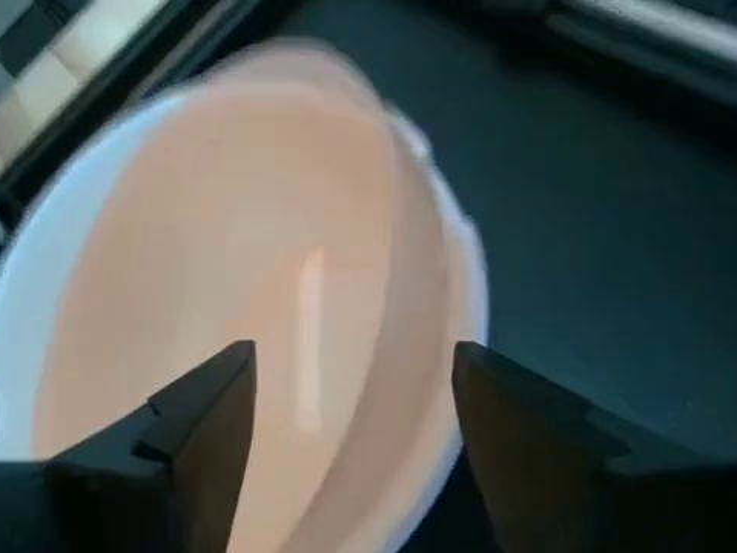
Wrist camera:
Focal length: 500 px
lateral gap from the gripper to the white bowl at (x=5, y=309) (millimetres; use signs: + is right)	-124
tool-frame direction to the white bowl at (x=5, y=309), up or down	down
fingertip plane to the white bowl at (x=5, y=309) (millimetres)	77
